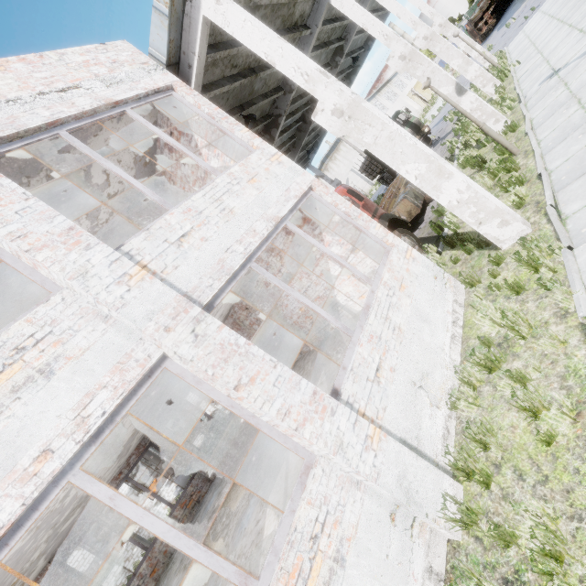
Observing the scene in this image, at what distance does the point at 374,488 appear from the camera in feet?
11.4

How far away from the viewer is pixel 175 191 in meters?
8.08

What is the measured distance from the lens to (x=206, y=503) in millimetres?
10258

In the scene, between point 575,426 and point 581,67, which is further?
point 581,67

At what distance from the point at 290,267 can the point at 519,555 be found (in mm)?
6628

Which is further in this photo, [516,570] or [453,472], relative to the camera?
[453,472]

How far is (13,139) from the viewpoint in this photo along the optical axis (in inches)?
159

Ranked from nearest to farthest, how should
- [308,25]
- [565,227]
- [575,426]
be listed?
[575,426]
[565,227]
[308,25]

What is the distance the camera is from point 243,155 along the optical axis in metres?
6.42

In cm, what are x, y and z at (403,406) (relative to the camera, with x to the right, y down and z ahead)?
(162, 167, 429)

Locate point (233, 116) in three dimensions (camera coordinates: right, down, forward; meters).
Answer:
(-2.01, -5.99, 9.96)

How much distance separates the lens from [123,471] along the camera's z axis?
418 inches

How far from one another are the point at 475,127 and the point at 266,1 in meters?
11.0

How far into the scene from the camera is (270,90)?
11.9 metres

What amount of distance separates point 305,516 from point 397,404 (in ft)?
6.48

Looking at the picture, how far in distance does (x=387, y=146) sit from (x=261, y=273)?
3.70 m

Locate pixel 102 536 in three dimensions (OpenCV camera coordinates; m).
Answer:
(-23.35, 29.74, 35.84)

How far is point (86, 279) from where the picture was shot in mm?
3225

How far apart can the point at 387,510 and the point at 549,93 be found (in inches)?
482

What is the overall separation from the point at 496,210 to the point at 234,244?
16.7ft

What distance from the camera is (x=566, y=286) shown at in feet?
14.1

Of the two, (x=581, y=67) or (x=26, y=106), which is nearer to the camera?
(x=26, y=106)

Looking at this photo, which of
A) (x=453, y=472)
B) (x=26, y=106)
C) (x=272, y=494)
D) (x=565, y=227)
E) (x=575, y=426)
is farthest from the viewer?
(x=272, y=494)
